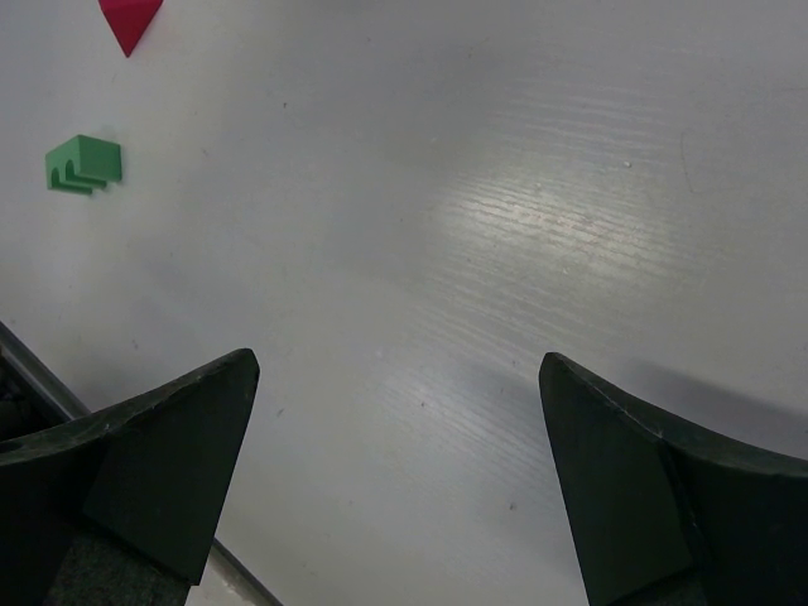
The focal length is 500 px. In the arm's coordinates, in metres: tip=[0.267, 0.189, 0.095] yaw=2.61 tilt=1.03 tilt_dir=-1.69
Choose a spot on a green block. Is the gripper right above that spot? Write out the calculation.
Green block: pixel (85, 163)
Where the gripper would land: (504, 348)
Offset right in the picture: about -0.318 m
Offset up in the picture: about 0.127 m
Picture right, in the arm's axes = (cos(yaw), sin(yaw)) = (cos(2.61), sin(2.61)) = (-0.862, 0.507)
Picture up, in the arm's axes = (-sin(yaw), cos(yaw)) = (-0.507, -0.862)
Move = offset right * picture right + offset up * picture up = -0.318 * (-0.862, 0.507) + 0.127 * (-0.507, -0.862) = (0.210, -0.271) m
New position = tip + move = (0.267, 0.189) + (0.210, -0.271) = (0.477, -0.082) m
Distance to move = sqrt(0.210^2 + (-0.271)^2) = 0.343 m
Lined up (within 0.02 m)? 0.343 >= 0.02, so no
